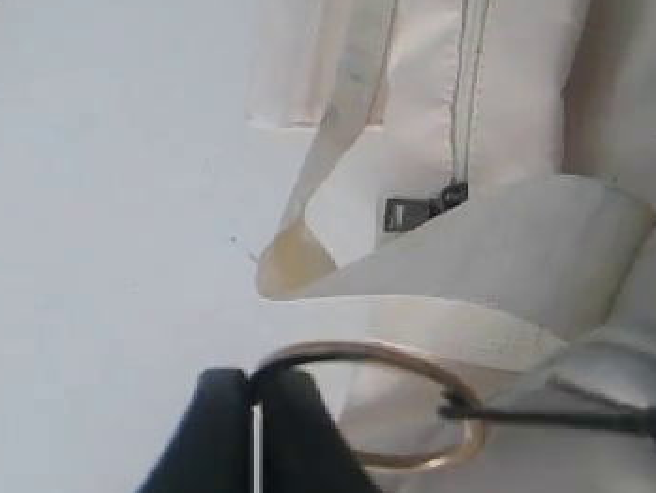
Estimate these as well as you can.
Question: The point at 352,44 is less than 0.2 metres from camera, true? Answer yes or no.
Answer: No.

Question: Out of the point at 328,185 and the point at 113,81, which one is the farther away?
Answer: The point at 113,81.

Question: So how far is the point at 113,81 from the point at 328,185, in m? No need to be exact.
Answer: 0.15 metres.

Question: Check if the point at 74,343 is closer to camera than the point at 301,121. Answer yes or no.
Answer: No.

